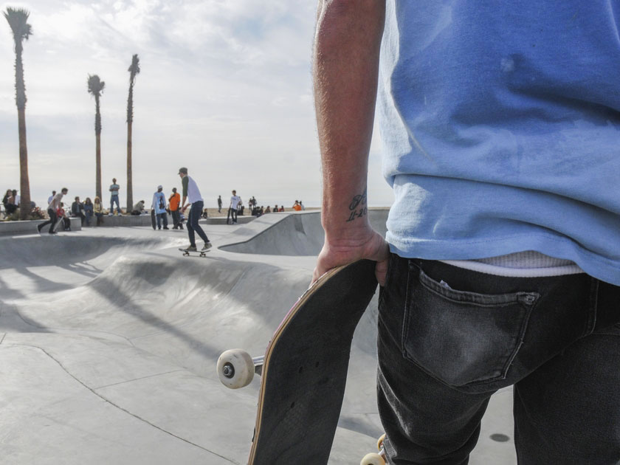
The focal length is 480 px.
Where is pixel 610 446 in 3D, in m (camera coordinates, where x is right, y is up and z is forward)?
(0.60, -0.43, 0.96)

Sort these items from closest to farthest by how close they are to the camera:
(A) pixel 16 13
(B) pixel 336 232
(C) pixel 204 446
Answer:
(B) pixel 336 232 < (C) pixel 204 446 < (A) pixel 16 13

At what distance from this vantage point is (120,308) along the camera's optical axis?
6.70m

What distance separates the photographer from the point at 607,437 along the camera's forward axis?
948 millimetres

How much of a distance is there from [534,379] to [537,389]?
0.02 metres

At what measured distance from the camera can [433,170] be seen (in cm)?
88

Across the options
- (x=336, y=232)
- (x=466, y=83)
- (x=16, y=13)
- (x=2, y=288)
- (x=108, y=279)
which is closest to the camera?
(x=466, y=83)

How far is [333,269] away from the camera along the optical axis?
40.8 inches

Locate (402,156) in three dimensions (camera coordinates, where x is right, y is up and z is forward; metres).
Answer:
(0.18, 0.15, 0.95)

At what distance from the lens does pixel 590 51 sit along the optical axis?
2.71 feet

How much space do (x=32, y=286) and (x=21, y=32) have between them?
51.8 ft

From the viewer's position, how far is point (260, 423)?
1053 millimetres

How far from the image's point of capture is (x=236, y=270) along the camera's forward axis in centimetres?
625

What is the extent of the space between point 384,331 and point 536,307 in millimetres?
311

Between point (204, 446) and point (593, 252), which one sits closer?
point (593, 252)

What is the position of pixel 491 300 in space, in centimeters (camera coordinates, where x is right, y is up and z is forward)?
(32, -12, 86)

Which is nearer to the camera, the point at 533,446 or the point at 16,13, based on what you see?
the point at 533,446

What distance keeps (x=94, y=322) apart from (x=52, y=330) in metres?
0.50

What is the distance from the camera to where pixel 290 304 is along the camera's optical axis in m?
4.98

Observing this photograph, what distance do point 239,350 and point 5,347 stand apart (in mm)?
3258

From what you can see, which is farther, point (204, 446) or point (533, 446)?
point (204, 446)

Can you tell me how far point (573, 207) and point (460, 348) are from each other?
321 mm

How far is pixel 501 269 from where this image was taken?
857mm
